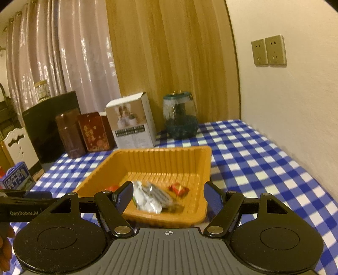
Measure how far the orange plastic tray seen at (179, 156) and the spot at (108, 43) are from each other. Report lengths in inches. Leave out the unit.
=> 55.6
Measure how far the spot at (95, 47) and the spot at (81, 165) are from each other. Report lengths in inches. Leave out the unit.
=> 51.1
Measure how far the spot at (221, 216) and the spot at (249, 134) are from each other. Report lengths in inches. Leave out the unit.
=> 21.0
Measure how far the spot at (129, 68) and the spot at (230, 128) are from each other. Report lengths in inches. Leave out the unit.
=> 18.6
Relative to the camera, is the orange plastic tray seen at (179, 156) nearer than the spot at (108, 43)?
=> yes
